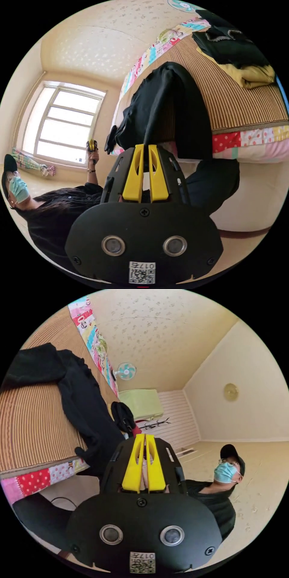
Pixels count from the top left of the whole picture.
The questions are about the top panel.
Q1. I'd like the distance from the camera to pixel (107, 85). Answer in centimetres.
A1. Relative to the camera, pixel (107, 85) sits at a depth of 135.5 centimetres.

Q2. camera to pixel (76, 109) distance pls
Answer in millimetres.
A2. The camera is separated from pixel (76, 109) by 1216 millimetres.

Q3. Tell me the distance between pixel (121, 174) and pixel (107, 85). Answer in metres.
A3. In the real scene, pixel (121, 174) and pixel (107, 85) are separated by 1.980 metres, point to point.

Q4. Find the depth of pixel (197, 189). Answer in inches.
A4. The depth of pixel (197, 189) is 6.7 inches.

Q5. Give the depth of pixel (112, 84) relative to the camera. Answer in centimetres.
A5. In this image, the depth of pixel (112, 84) is roughly 140.4 centimetres.

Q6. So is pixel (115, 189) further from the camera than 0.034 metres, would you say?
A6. yes

